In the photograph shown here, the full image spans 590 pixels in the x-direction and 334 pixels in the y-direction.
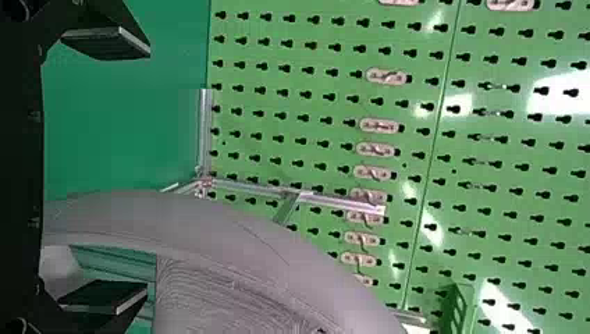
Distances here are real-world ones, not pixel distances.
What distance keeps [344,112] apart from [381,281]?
15.28 inches

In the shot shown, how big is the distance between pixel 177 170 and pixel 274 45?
32.7 cm

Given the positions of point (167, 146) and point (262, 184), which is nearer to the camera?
point (167, 146)

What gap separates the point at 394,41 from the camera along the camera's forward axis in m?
0.588

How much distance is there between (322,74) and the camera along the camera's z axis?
0.621m

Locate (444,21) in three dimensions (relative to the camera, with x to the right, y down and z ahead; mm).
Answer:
(287, -282, 568)

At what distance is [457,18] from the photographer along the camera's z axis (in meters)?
0.564

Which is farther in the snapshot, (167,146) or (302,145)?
(302,145)

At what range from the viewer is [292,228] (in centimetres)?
69.6

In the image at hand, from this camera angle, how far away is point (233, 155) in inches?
27.30

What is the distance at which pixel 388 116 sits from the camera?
0.614 meters

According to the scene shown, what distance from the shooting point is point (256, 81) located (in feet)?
2.117

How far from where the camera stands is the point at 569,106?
1.831ft

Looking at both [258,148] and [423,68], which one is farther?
[258,148]

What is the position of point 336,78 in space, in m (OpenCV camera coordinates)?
(0.086, -0.186, 0.617)

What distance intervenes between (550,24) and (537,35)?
2.5cm

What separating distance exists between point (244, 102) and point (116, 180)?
0.312 m

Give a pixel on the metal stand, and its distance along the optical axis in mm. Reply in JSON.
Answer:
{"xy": [202, 132], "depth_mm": 668}
